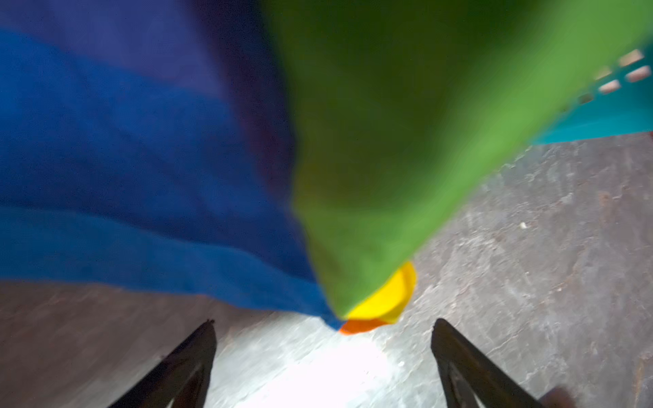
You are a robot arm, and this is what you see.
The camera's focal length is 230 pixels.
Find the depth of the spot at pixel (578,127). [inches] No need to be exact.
Its depth is about 7 in.

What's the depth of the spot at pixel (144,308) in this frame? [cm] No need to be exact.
13 cm or so.

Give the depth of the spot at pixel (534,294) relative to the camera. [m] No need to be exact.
Close to 0.20 m.

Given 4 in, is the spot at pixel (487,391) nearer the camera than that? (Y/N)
Y

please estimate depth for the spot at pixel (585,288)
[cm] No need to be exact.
The depth is 22 cm.

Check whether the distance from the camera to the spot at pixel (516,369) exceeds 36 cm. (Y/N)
N

